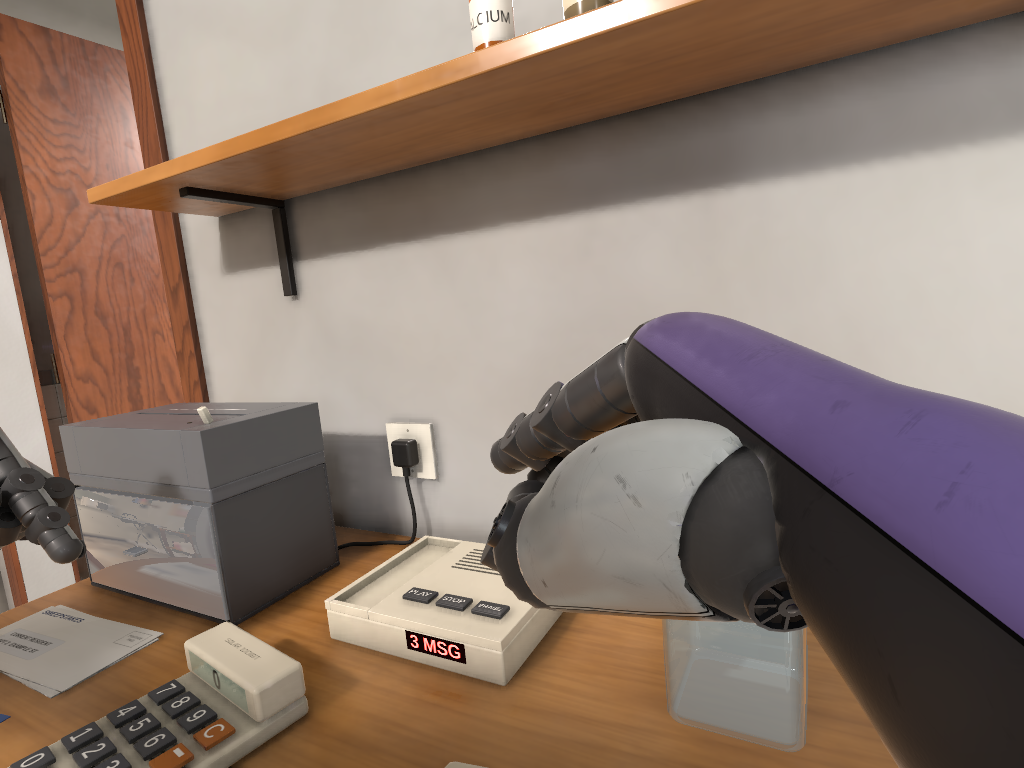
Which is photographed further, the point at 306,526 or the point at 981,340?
the point at 306,526

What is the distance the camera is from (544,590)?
17.1cm

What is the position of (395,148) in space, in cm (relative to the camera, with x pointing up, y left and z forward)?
(28.4, 14.0, 68.2)

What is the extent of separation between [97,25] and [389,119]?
84.26 inches

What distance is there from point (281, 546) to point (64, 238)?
1.576 m

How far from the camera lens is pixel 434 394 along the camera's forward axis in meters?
0.824

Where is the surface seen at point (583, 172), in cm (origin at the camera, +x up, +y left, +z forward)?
(24.9, -8.4, 66.7)

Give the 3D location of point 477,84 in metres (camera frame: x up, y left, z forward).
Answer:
(0.271, 0.031, 0.513)

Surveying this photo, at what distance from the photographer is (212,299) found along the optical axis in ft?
3.374

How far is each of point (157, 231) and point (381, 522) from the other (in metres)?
0.688

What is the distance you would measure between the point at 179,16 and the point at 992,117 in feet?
3.751

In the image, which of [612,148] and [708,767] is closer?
[708,767]

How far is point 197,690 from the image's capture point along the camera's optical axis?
0.520 meters

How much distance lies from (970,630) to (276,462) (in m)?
0.735

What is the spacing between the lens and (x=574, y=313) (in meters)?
0.700

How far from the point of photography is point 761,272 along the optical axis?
1.949 ft

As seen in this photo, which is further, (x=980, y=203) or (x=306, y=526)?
(x=306, y=526)

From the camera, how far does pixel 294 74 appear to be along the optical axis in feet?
2.794

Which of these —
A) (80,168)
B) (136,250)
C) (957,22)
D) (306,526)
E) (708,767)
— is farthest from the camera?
(136,250)

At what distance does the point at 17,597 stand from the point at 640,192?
204.9 cm

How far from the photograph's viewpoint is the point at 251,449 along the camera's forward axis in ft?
2.241

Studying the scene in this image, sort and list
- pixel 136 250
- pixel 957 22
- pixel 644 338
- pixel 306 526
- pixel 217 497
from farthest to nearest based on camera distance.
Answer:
pixel 136 250, pixel 306 526, pixel 217 497, pixel 957 22, pixel 644 338

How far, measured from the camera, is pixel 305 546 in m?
0.751
